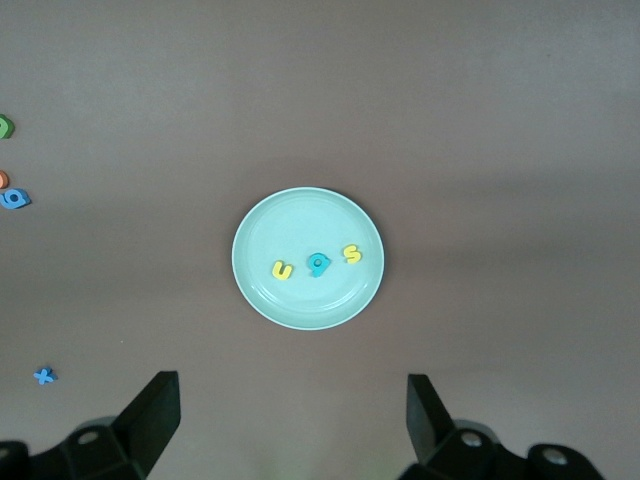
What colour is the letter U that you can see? The letter U is yellow.
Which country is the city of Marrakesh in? Marrakesh is in Morocco.
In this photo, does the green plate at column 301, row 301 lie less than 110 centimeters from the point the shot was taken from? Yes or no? yes
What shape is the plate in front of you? Round, like a circle.
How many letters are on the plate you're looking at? There are three letters on the plate.
